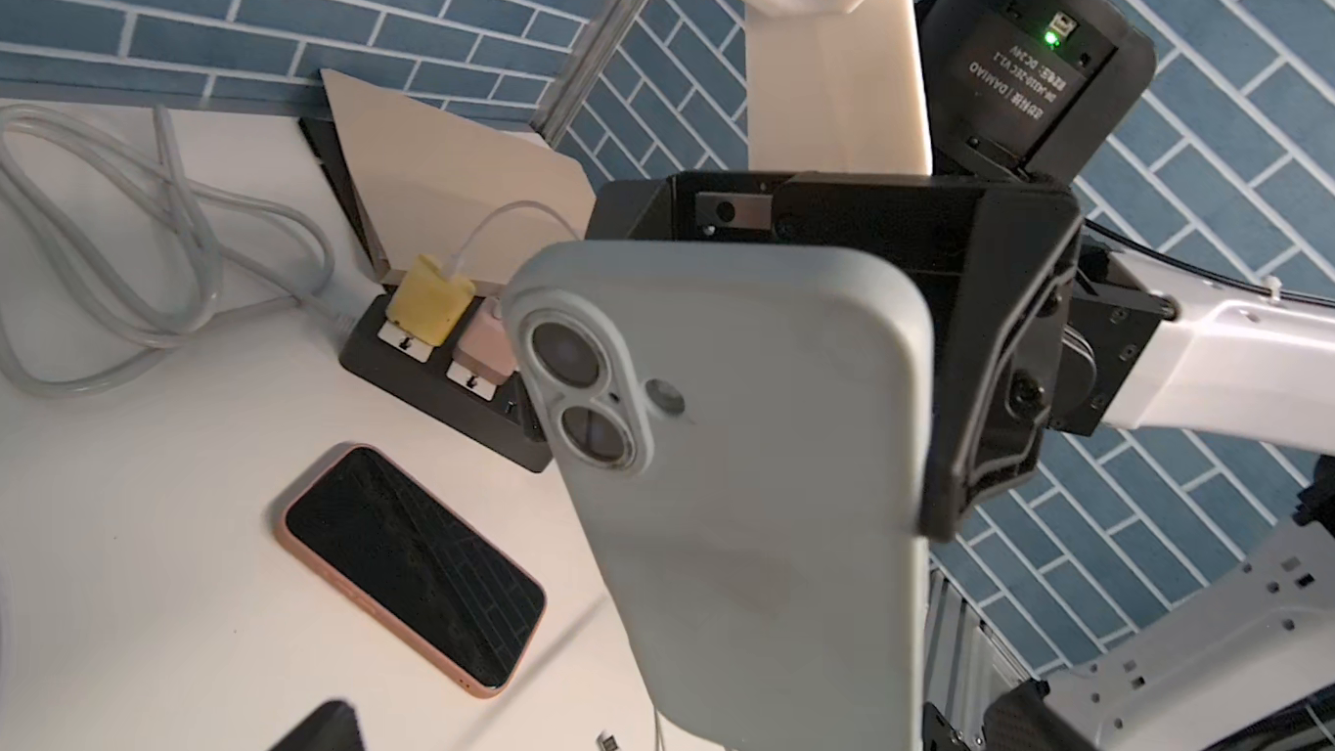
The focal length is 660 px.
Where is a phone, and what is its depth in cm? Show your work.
Position in the image: (375, 534)
Edge pixels: (311, 483), (523, 651)
Size in the image = √((523 - 311)² + (651 - 483)²) = 270 px
Physical size ≈ 14.8 cm
Distance from the camera = focal length · physical size / size in the image = 660 · 14.8 / 270 = 36.2 cm
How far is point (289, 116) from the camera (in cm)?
54.0
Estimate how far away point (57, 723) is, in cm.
24.9
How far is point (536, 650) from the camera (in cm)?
39.3
